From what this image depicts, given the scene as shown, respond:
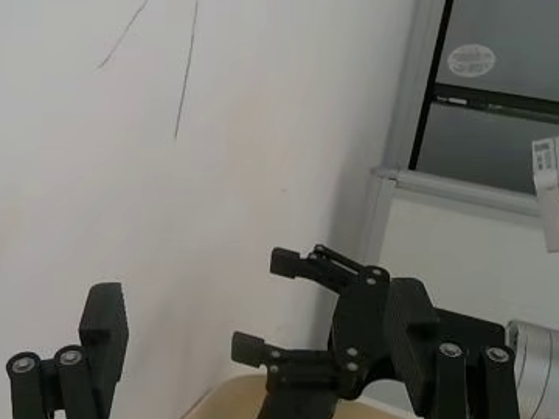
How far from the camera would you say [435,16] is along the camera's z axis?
108.6 centimetres

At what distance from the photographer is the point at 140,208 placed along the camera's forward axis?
368 millimetres

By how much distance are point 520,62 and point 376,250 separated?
17.74 inches

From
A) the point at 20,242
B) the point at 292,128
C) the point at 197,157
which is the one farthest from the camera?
the point at 292,128

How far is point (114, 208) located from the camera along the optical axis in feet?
1.107

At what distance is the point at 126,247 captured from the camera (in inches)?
14.23

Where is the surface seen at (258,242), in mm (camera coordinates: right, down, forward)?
(-21, 33, 595)

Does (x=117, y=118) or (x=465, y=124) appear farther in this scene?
(x=465, y=124)

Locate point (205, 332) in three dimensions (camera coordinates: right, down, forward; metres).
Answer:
(-0.064, 0.108, 0.525)

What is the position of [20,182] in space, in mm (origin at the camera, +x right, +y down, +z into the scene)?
(-113, -12, 261)

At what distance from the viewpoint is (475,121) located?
1248 millimetres

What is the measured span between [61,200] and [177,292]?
0.173m

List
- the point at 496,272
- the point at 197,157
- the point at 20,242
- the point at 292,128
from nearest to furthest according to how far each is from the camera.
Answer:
the point at 20,242, the point at 197,157, the point at 292,128, the point at 496,272

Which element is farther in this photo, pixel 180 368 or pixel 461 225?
pixel 461 225

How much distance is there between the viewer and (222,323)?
55.8 centimetres

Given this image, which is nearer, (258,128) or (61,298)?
(61,298)

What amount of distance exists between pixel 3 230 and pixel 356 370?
0.216 meters

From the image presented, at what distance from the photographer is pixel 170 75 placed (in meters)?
0.363

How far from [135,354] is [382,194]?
760 millimetres

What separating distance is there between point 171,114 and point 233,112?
0.094 m

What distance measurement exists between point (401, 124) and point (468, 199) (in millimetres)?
180

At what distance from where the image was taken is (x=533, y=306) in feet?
3.458

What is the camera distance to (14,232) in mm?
262
